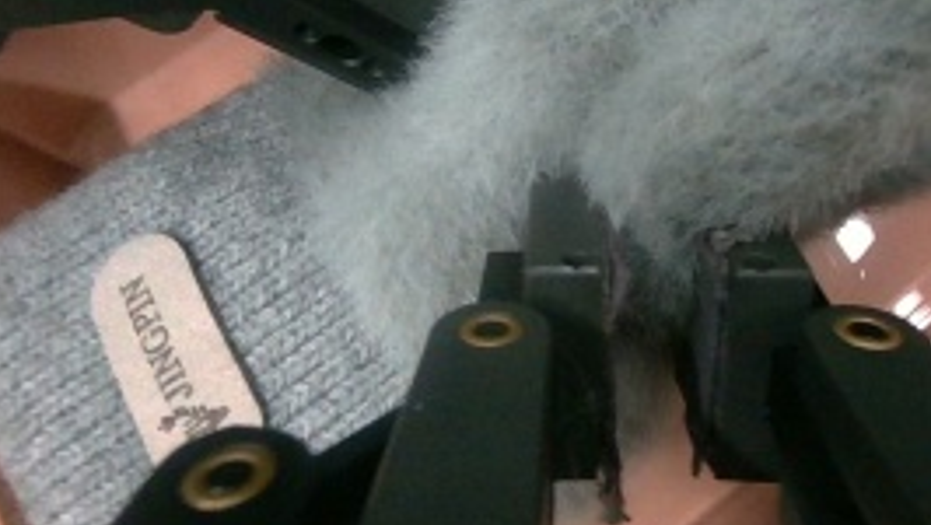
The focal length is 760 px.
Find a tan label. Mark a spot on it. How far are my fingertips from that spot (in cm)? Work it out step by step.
Where the fingertips would meet: pixel (618, 222), depth ≈ 11.2 cm
Tan label: pixel (180, 379), depth ≈ 8.8 cm
Ahead = object depth - fingertip depth = 8.8 - 11.2 = -2.4 cm
Right of the fingertips ≈ -5.3 cm
Down from the fingertips ≈ 1.7 cm
Total distance = sqrt(ahead^2 + right^2 + down^2) = sqrt((-2.4)^2 + (-5.3)^2 + 1.7^2) = 6.1 cm
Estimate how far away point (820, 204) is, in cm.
8.5
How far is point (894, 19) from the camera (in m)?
0.08
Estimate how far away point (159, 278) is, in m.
0.09
